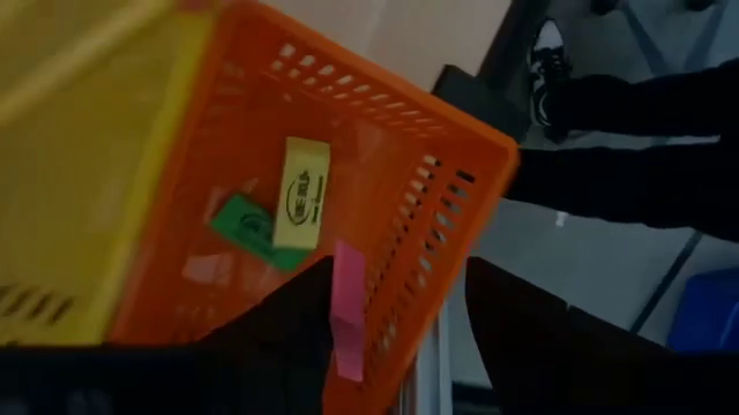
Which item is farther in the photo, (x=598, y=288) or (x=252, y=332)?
(x=598, y=288)

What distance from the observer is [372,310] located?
0.186 meters

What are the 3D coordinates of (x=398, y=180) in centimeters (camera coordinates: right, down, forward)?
(1.4, -1.6, 19.8)

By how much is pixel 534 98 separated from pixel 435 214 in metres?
1.134

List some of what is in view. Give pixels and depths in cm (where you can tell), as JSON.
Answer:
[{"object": "orange bin", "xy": [266, 150], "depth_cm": 17.2}, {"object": "green eraser", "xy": [249, 228], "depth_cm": 17.3}, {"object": "yellow eraser", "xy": [299, 193], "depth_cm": 17.0}, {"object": "pink eraser", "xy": [345, 310]}]

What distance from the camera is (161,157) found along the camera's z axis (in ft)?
0.366

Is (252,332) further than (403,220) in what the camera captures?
No

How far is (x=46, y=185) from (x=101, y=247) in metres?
0.032

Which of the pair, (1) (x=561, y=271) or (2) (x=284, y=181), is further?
(1) (x=561, y=271)

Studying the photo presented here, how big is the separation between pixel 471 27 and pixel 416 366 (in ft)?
0.545

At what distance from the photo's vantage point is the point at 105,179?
0.157 meters

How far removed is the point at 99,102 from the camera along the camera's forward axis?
0.147m

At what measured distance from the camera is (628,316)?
1609mm

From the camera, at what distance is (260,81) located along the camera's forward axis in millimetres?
161

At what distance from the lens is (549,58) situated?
1.081 meters

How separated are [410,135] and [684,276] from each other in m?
1.960

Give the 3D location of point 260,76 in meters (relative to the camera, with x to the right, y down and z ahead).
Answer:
(-0.048, -0.057, 0.159)

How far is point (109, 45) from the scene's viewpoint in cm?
10.1
